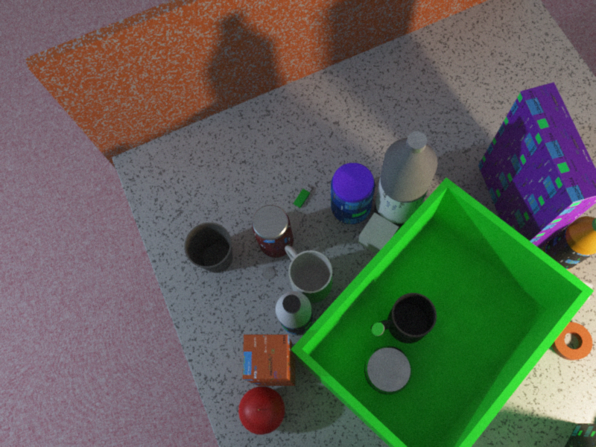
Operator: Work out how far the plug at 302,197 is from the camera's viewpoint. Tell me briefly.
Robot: 119.6 cm or so.
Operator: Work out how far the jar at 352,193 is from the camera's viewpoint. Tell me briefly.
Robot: Roughly 105.9 cm.
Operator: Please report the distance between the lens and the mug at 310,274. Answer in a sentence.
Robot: Its depth is about 114.8 cm.
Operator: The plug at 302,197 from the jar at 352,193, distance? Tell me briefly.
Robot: Around 16.3 cm, point to point.
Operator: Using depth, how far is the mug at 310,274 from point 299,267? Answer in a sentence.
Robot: They're about 3.0 cm apart.
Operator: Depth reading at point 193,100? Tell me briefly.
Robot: 119.7 cm.
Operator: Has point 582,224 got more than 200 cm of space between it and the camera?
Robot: No.
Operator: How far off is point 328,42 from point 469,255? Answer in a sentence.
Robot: It comes to 52.3 cm.
